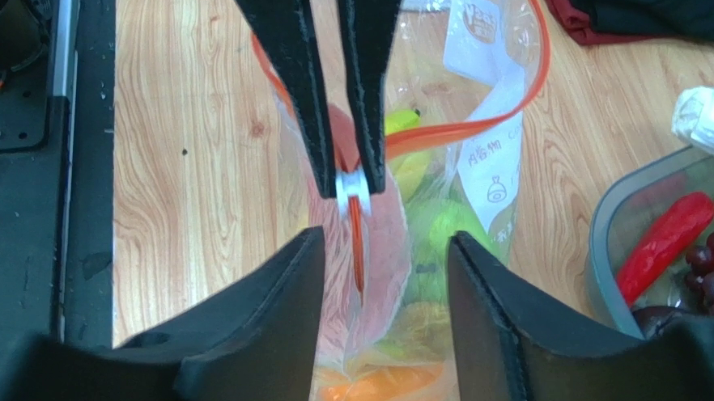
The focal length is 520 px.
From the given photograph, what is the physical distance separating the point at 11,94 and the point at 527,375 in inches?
19.40

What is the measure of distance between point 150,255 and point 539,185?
322 mm

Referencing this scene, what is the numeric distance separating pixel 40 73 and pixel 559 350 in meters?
0.49

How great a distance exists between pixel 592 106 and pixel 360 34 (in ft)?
1.44

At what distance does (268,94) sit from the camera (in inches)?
18.38

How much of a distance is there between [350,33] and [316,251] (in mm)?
55

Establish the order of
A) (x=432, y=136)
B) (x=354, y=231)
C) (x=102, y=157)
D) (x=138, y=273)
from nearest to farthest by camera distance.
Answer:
(x=354, y=231)
(x=432, y=136)
(x=138, y=273)
(x=102, y=157)

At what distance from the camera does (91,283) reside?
0.40 metres

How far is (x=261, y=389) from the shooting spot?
81 mm

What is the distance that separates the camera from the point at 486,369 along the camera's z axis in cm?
8.5

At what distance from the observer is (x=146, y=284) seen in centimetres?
39.0

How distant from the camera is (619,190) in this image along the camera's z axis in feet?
1.19

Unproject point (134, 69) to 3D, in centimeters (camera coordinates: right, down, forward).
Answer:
(-19.5, -11.6, 46.6)

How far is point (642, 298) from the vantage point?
16.02 inches

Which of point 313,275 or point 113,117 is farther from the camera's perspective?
point 113,117

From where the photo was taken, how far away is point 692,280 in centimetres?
38.8

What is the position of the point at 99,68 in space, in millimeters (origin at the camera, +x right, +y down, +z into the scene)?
(-230, -119, 475)

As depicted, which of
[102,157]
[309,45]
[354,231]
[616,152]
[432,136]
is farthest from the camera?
[616,152]

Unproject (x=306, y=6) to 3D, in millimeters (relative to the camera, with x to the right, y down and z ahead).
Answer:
(-11, -43, 115)

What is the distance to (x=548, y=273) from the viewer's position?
41.6cm

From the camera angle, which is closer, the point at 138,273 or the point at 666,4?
the point at 138,273

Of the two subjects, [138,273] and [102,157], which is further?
[102,157]

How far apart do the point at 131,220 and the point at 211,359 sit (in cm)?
38.1
